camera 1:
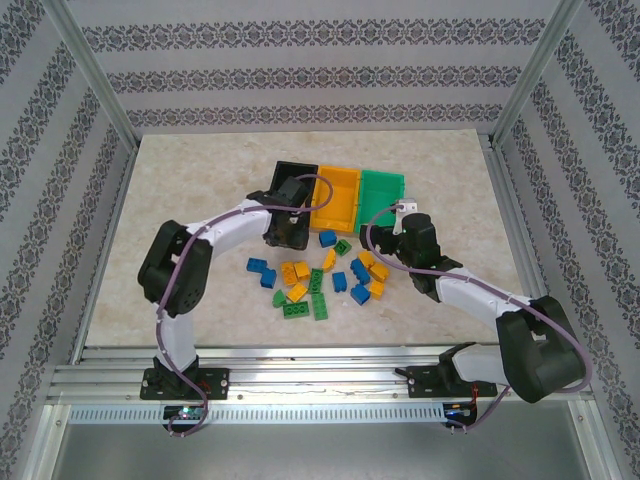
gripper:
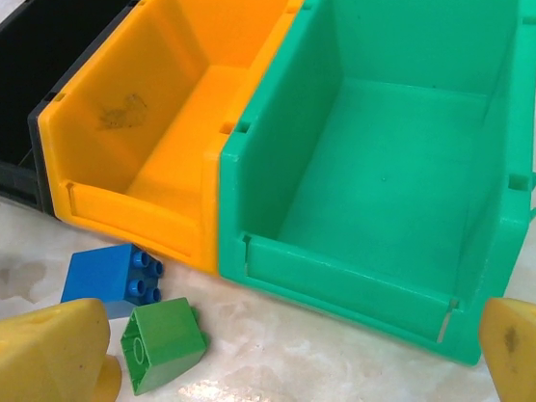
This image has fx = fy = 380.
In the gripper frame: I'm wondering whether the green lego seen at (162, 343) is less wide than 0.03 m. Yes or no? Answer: No.
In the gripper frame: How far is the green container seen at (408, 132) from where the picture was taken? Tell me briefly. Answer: Approximately 0.245 m.
